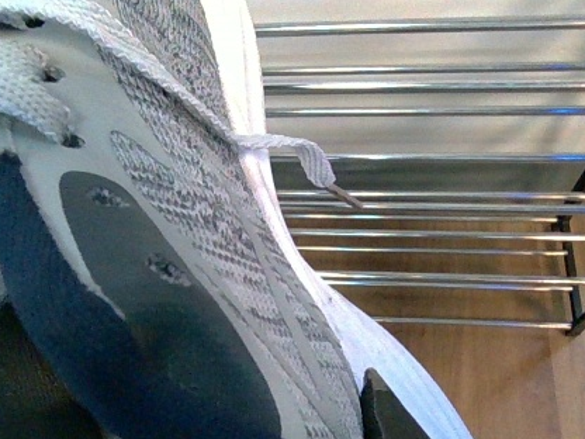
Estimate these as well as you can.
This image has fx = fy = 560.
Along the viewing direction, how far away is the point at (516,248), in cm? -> 77.9 centimetres.
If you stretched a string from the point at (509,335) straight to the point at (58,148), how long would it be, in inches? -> 30.2 inches.
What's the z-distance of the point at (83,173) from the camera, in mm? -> 72 millimetres.
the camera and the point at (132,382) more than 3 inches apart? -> No.
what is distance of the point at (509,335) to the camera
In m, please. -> 0.747 metres.
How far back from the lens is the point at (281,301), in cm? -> 8.8 centimetres.
